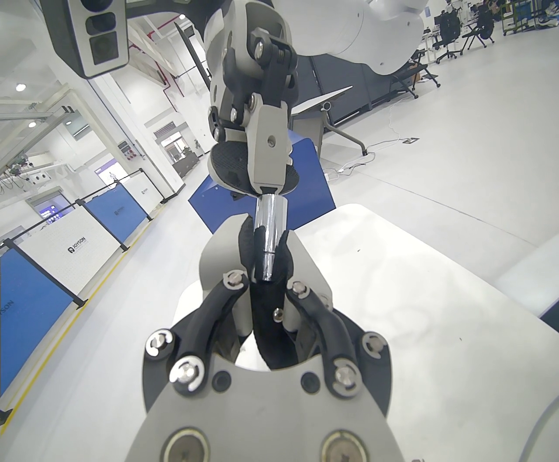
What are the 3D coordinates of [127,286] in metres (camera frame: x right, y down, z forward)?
(-1.724, 0.633, 2.517)

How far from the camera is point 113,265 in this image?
3541 mm

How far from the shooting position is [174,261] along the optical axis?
2.450 metres

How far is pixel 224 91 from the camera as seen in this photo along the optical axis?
13.6 centimetres

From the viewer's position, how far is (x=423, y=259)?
35.7 centimetres

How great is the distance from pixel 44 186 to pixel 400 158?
6.558m

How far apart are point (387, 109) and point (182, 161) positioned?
20.023ft

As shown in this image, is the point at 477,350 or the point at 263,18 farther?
the point at 477,350

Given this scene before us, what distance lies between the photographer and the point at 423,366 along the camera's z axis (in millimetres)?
241

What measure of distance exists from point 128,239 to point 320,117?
14.004 feet

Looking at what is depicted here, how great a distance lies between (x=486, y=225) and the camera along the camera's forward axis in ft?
3.380

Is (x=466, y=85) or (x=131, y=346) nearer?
(x=131, y=346)

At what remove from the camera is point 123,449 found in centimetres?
91.0

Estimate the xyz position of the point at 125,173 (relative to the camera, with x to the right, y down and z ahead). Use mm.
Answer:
(-3672, -1594, 5280)

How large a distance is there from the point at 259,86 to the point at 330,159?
117.47 inches

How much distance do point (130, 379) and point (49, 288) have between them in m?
2.332

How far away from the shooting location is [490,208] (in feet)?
3.581

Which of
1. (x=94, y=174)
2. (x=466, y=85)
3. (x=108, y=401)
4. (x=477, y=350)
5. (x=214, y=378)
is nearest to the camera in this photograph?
(x=214, y=378)

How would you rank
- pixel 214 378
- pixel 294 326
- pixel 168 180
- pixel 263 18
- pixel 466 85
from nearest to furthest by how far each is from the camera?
1. pixel 214 378
2. pixel 294 326
3. pixel 263 18
4. pixel 466 85
5. pixel 168 180

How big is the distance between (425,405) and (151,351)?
294 millimetres

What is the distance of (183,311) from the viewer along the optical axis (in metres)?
0.567

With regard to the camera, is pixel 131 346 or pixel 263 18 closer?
pixel 263 18

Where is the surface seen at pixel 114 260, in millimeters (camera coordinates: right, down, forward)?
(-2744, 470, 3664)
